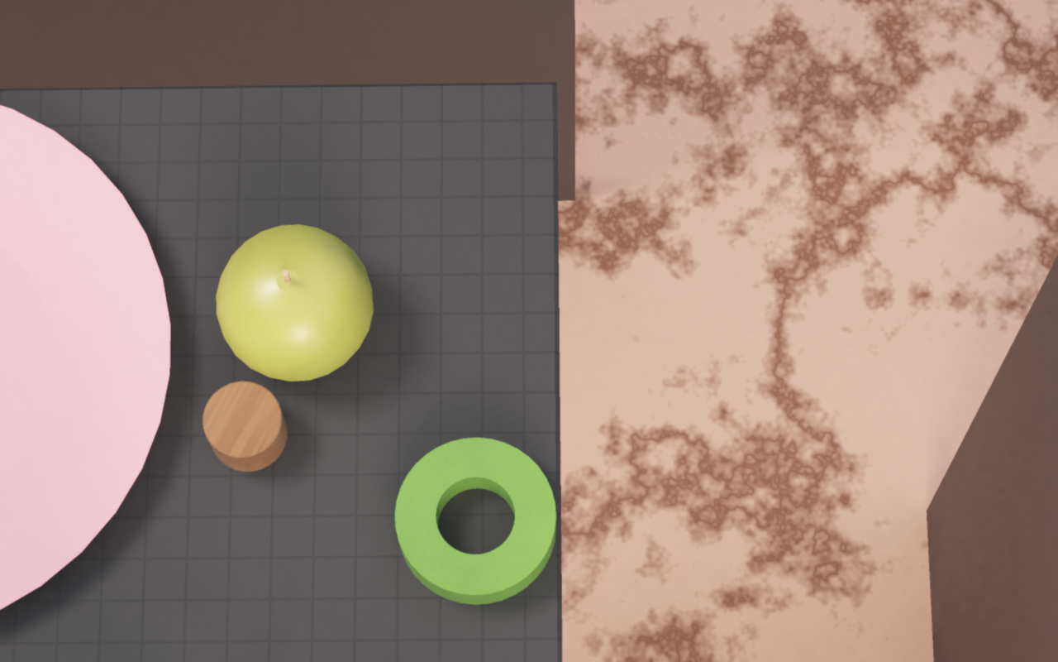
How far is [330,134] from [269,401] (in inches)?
5.08

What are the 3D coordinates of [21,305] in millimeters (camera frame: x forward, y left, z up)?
(1170, 212, 11)

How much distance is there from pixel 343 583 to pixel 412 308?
0.120 m

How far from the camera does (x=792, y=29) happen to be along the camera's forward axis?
6.954 feet

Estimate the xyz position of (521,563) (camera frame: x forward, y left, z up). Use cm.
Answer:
(111.9, 0.3, -9.3)

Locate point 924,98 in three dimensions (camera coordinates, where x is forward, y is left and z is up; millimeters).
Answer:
(2101, -297, 175)

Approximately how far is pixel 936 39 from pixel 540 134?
981mm

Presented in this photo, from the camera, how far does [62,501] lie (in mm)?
1135

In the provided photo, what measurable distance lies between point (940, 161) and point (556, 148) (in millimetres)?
943

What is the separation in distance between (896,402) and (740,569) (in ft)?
0.556

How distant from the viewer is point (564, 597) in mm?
1994

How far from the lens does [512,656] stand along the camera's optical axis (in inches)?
44.36

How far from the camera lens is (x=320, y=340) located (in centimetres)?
111.6

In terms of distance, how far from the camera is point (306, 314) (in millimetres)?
1112

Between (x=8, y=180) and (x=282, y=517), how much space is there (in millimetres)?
186

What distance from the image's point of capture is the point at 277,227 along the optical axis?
113.8 cm

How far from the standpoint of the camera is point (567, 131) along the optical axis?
1945 millimetres

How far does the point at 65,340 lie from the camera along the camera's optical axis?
1163mm
